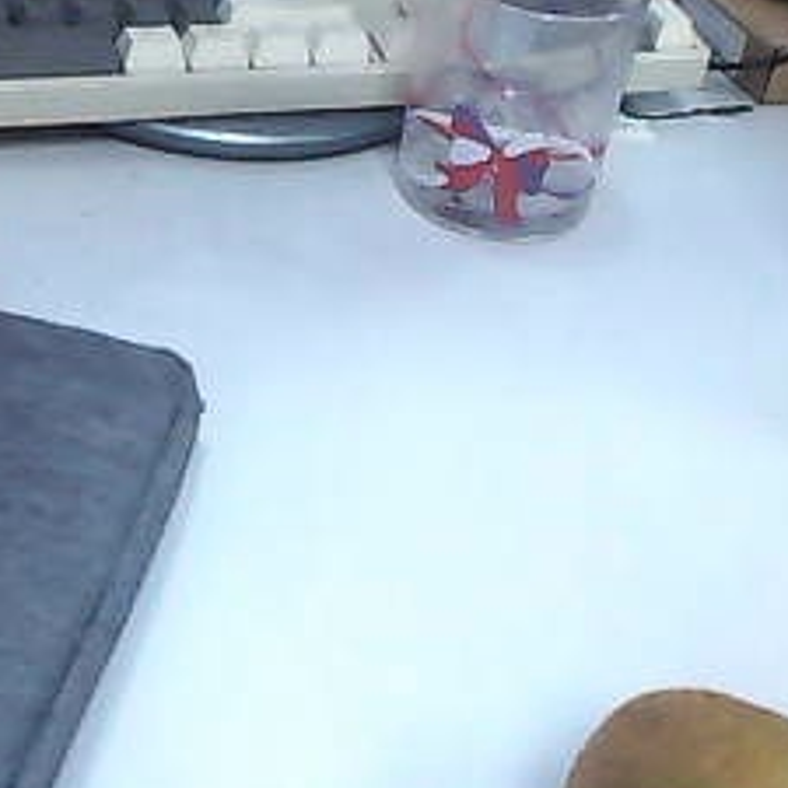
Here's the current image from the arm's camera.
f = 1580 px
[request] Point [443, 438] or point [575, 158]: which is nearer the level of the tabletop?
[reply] point [443, 438]
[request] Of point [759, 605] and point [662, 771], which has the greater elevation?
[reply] point [662, 771]
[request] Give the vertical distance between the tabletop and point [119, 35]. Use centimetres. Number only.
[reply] 3.9
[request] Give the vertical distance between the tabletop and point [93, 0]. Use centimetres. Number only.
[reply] 4.4
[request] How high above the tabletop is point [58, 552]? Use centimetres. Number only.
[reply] 2.3
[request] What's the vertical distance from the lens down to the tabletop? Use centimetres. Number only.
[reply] 29.3
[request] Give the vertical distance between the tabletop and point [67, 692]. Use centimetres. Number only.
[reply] 1.9
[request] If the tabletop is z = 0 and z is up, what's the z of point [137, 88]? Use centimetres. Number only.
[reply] 2.8
